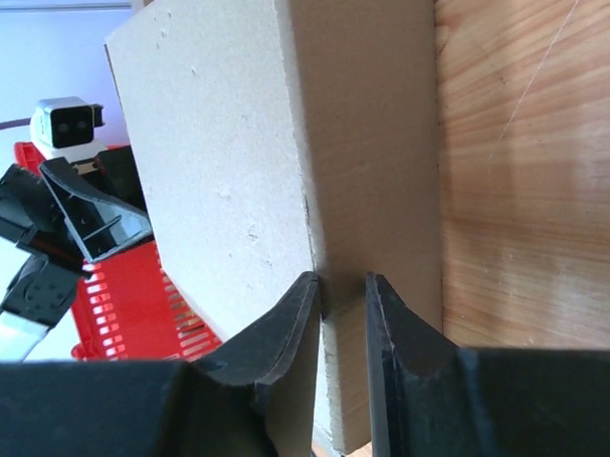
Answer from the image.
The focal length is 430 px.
* **straight-line distance point 481,71 to point 378,199 (centimetres):** 5.3
* **point 219,309 distance from point 136,385 (centimetres):** 24.1
* **nearer of point 298,161 and point 219,309:** point 298,161
* **point 294,133 distance from point 298,161 (centimetres):** 0.9
* **distance camera to point 136,385 (centimetres):** 3.4
* **point 294,133 depth estimate (centimetres):** 13.5
* **lens-to-point 378,199 distance (centimetres):** 15.1
* **camera range to point 481,71 (centimetres):** 13.2
